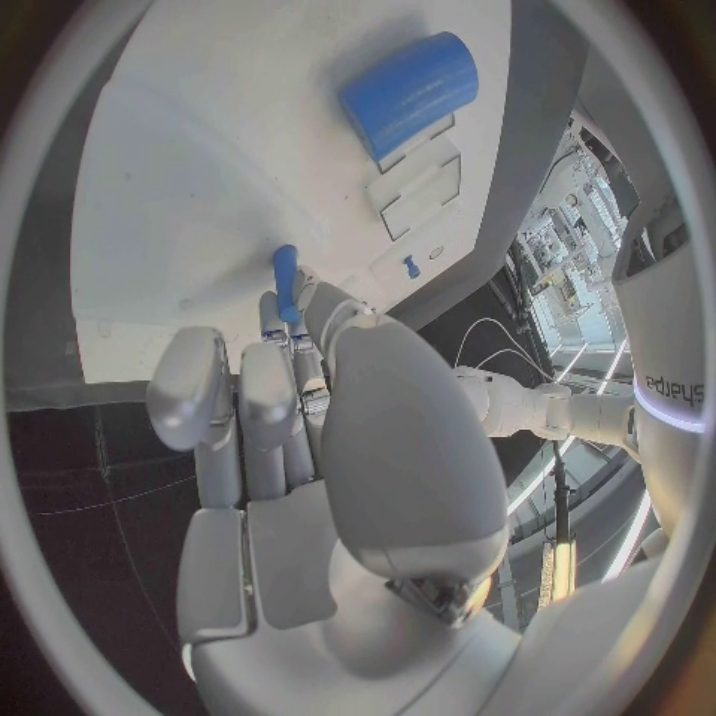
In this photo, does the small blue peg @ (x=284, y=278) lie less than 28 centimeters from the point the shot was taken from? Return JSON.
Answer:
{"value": true}
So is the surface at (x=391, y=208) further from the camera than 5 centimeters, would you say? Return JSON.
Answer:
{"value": true}
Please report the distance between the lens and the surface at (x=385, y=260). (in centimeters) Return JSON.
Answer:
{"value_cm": 21.3}
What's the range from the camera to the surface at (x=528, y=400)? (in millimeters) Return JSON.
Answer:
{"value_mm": 342}
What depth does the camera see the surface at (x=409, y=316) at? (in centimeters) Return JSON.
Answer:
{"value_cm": 50.0}
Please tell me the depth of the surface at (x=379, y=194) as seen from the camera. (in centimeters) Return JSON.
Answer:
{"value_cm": 11.7}
